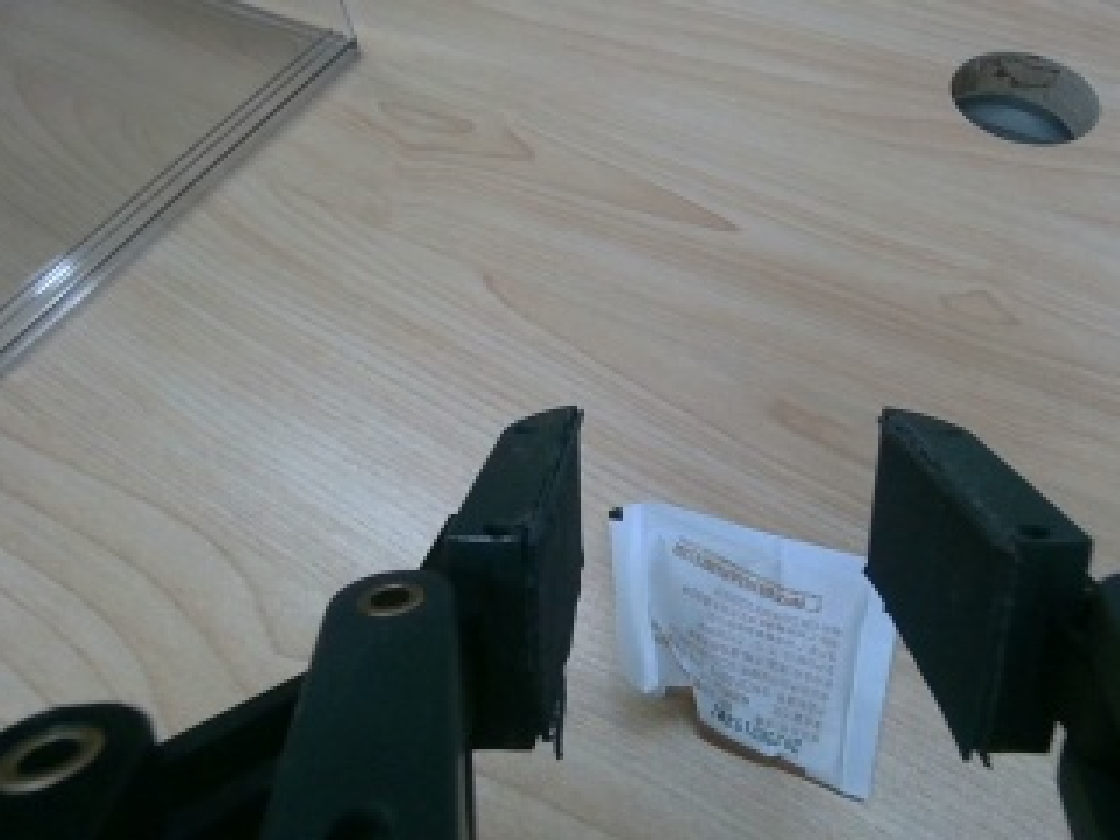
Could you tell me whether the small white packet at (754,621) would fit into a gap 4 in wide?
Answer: yes
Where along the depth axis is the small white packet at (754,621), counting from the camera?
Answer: 0.163 m
